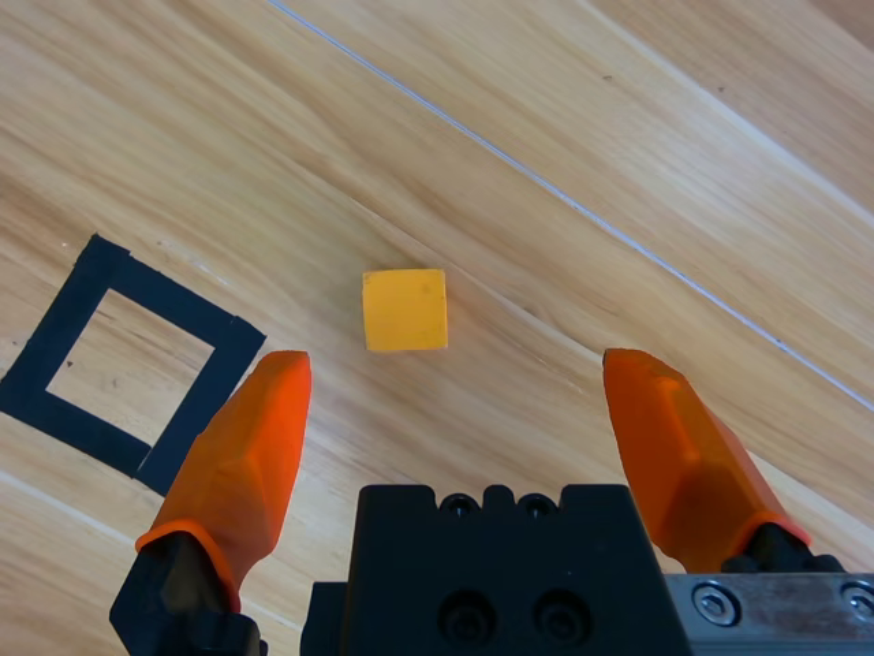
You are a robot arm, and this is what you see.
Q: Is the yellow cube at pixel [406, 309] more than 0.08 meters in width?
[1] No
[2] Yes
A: [1] No
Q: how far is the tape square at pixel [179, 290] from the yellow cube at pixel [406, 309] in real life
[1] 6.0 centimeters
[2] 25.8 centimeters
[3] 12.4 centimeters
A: [3] 12.4 centimeters
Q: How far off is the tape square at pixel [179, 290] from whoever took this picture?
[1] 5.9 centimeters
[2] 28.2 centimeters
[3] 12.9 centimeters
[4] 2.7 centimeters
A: [2] 28.2 centimeters
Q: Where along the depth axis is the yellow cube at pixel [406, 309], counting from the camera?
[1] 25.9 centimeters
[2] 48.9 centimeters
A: [1] 25.9 centimeters
